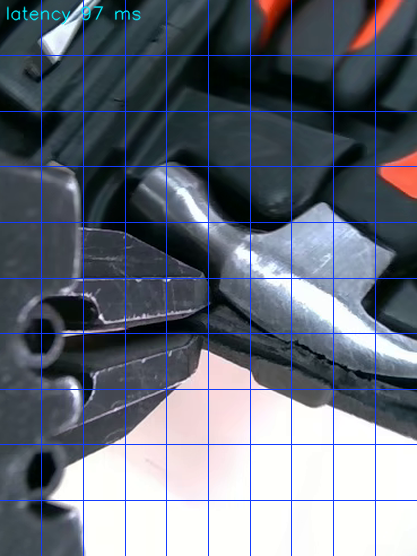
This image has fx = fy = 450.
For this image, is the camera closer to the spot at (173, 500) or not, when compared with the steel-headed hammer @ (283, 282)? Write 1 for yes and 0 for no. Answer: 0
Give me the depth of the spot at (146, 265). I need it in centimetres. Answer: 6.7 cm
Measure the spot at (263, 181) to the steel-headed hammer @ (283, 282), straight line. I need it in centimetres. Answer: 2.8 cm
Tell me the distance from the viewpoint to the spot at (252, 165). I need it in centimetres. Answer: 11.1 cm
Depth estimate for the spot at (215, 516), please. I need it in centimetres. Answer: 20.3 cm
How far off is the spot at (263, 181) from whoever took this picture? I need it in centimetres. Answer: 10.2 cm
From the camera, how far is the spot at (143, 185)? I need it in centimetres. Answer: 9.7 cm
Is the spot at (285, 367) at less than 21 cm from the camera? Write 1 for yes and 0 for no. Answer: 1
